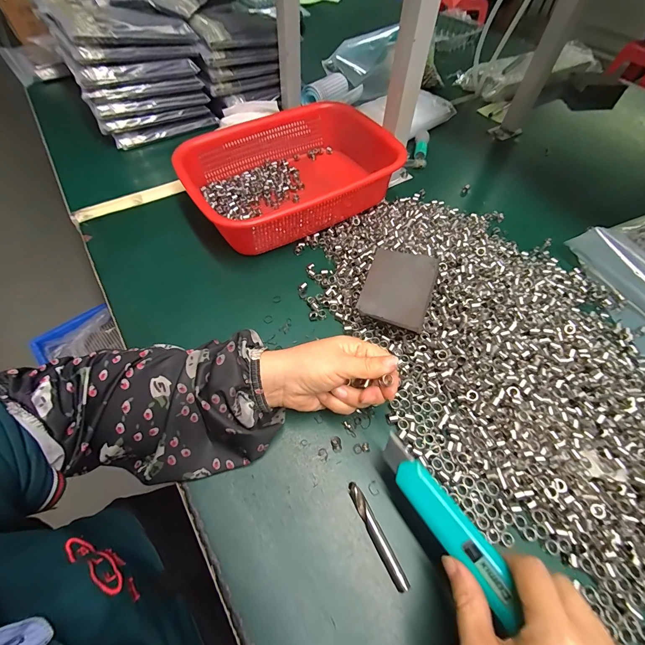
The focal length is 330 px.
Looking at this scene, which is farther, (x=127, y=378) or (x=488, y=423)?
(x=488, y=423)

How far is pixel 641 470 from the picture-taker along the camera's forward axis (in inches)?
11.46

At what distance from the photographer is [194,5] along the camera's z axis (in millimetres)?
579

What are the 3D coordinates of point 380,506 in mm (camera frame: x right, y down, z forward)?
(50, 156, 280)

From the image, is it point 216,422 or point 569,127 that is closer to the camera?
point 216,422

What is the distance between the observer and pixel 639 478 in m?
0.288

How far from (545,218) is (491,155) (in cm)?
17.1

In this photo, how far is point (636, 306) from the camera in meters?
0.419

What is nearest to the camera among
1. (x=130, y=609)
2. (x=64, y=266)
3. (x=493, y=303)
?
(x=130, y=609)

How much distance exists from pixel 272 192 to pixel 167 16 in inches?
15.11

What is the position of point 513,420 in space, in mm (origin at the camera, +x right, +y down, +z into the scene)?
(181, 93, 312)

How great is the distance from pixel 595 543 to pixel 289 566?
9.63 inches

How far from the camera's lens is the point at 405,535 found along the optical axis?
0.268 m

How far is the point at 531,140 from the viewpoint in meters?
0.650

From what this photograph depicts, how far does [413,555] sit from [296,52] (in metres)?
0.788

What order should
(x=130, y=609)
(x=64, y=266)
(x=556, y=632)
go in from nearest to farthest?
(x=556, y=632) → (x=130, y=609) → (x=64, y=266)

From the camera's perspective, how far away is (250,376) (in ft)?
0.900

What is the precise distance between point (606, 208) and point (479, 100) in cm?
37.1

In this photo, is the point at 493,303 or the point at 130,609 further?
the point at 493,303

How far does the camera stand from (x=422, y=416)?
318 millimetres

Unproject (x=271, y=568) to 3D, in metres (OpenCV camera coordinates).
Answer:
(-0.039, 0.188, 0.252)

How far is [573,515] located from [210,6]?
0.935m

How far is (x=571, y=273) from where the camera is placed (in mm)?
442
